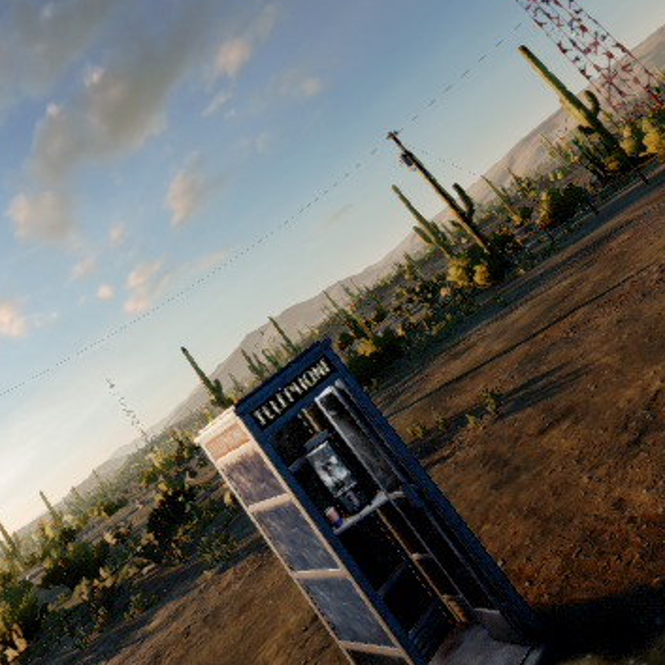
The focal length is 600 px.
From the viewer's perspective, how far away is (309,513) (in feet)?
14.3

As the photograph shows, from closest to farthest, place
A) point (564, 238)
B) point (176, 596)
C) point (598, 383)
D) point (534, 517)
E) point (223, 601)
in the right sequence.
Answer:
point (534, 517)
point (598, 383)
point (223, 601)
point (176, 596)
point (564, 238)

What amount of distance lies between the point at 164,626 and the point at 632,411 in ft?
32.0

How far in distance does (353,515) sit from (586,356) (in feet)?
21.2

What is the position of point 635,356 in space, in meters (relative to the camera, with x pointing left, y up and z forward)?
(-4.08, -0.25, 9.07)

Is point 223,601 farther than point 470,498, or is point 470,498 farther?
point 223,601

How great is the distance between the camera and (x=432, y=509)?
4.94 m

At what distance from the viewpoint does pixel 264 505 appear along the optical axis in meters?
4.80

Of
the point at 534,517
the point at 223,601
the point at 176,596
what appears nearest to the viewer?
the point at 534,517

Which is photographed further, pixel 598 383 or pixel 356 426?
pixel 598 383

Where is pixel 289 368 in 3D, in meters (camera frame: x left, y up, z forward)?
(0.35, -0.25, 4.63)

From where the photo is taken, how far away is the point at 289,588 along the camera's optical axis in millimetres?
9943

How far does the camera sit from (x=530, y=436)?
9012 mm

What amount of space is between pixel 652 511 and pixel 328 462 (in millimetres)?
2659

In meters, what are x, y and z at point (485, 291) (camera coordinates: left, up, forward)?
(-6.61, 2.04, 28.09)

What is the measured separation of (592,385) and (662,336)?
45.5 inches

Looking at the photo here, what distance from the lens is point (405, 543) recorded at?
5637 millimetres

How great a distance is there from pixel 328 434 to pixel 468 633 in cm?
187

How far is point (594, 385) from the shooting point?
9.12m

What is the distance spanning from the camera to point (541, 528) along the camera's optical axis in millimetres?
6573

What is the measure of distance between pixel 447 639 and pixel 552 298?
41.7 ft

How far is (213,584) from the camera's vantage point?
13082mm

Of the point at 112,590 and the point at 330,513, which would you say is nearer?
the point at 330,513
